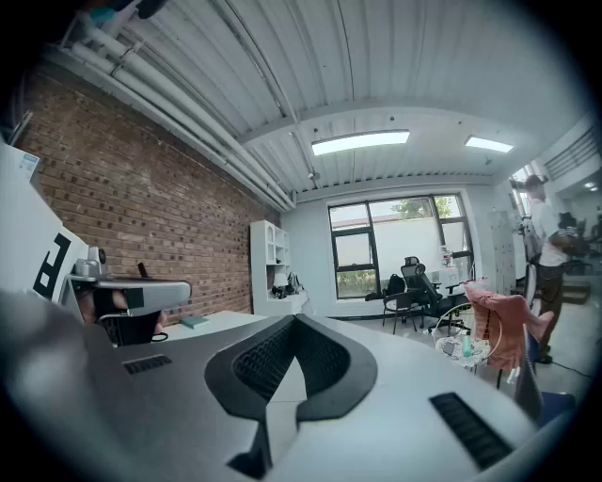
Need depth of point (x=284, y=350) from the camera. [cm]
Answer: 8.9 cm
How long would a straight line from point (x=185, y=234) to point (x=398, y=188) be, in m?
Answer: 3.749 m
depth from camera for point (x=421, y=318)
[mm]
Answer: 1926 mm
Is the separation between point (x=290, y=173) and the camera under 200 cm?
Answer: no
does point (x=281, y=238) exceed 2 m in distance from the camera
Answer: yes
